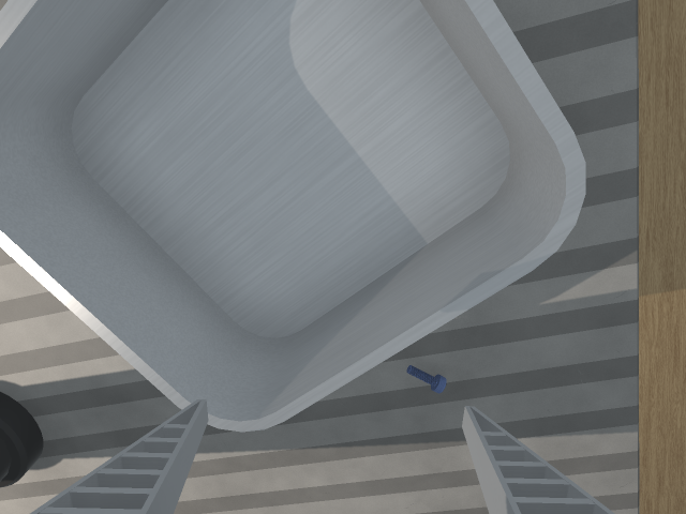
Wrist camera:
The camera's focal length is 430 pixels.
Determine the axial distance between the fingertips and the bolt at (432, 380). (in centimeters) Round it. Answer in a sentence.
Along the gripper's pointing direction, the bolt at (432, 380) lies ahead of the fingertips by 11 cm.
What's the vertical misalignment between the gripper heading and the spot at pixel (159, 94), seen in the wrist cam, in centimeters? Round it. Answer in a sentence.
On the wrist cam picture, the spot at pixel (159, 94) is away from where the fingers aim, vertically, by 11 cm up.
how much the gripper must go left-right, up-down and front-back for touching the bin at (274, 182), in centimeters? Round it. Answer in a sentence.
Relative to the jaws and in their own frame, the bin at (274, 182) is 4 cm to the left, 6 cm up and 12 cm forward.
In the wrist camera, up or down from the end effector centerline, how far is the spot at pixel (325, 432), in centimeters? Round it. Answer in a sentence.
For the arm to point straight at the spot at pixel (325, 432), its up/down shift in the gripper's own frame is 12 cm down.
distance left right from fingers to the bolt at (432, 380), in centimeters? Round it. Answer in a sentence.
Taken left-right from the claw, the bolt at (432, 380) is located 6 cm to the right.
